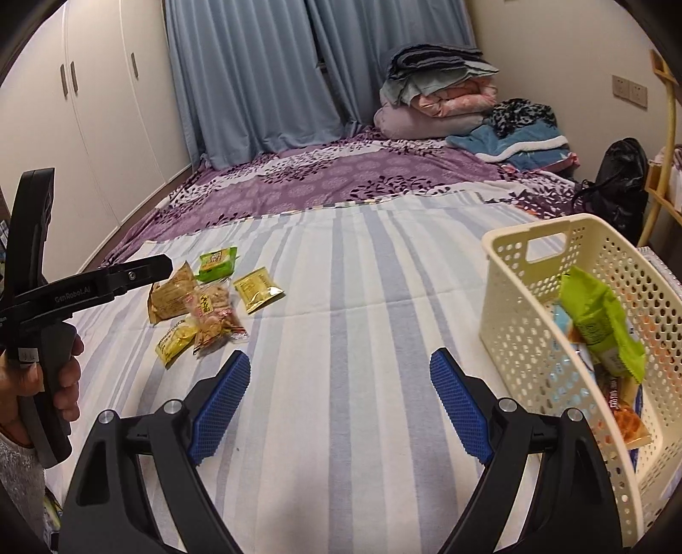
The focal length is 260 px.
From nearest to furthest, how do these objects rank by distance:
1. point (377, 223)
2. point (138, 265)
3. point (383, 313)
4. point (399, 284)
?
point (138, 265)
point (383, 313)
point (399, 284)
point (377, 223)

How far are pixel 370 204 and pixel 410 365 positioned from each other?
54.8 cm

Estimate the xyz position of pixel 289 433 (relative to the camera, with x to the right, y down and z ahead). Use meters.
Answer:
(-0.043, 0.129, 0.193)

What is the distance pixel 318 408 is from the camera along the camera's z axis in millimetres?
210

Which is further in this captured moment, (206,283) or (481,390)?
(206,283)

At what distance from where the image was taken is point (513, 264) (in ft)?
0.666

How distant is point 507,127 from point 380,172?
0.639 meters

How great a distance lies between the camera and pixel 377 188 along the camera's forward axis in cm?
78.4

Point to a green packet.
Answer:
[597, 320]

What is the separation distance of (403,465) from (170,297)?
0.365 m

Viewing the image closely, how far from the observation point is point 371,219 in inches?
19.23

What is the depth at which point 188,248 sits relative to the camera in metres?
0.666

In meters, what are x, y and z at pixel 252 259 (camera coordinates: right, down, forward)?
(-0.151, -0.038, 0.439)

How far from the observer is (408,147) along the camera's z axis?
1036mm

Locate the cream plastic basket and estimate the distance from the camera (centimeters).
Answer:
(529, 298), 13.1 centimeters

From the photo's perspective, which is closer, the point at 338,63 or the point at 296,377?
the point at 296,377

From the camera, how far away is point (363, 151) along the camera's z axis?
3.656 ft

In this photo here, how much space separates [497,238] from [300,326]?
0.724ft

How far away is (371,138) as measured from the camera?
1.229 meters
